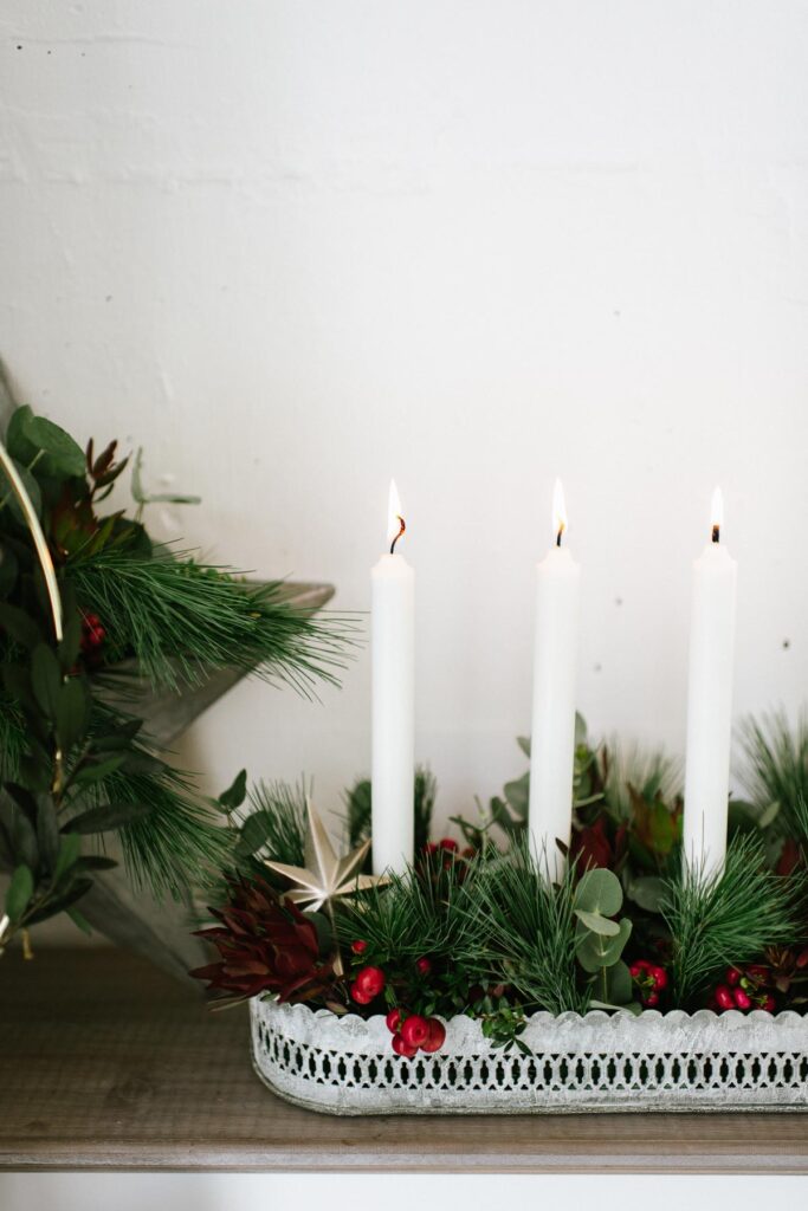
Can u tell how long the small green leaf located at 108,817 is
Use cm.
roughly 4.3 cm
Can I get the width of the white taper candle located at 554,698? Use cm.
roughly 1.8 cm
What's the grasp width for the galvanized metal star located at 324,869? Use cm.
roughly 6.2 cm
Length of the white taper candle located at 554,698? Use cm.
roughly 19.9 cm
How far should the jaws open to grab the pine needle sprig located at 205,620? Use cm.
roughly 6.2 cm
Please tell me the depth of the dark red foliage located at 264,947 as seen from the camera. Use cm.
roughly 74.6 cm
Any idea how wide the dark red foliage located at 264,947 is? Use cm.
roughly 7.0 cm
